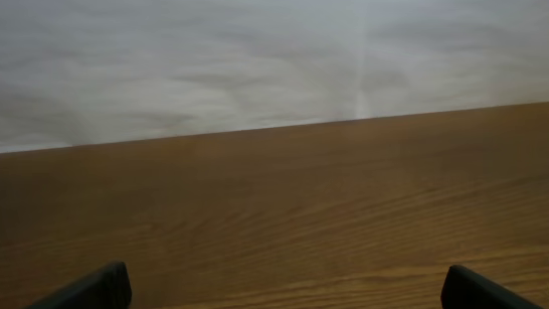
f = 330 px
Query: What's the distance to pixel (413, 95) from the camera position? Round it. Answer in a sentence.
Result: From the lens, pixel (413, 95) is about 0.67 m away.
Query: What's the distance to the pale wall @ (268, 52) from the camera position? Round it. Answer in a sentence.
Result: From the lens, the pale wall @ (268, 52) is about 0.59 m away.
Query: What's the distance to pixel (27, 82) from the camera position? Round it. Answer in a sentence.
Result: From the lens, pixel (27, 82) is about 0.55 m away.
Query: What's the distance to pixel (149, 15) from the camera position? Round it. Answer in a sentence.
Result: From the lens, pixel (149, 15) is about 0.53 m away.
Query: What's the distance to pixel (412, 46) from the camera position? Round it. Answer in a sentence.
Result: From the lens, pixel (412, 46) is about 0.62 m away.
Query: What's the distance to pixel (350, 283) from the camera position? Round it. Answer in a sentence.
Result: From the lens, pixel (350, 283) is about 0.31 m away.
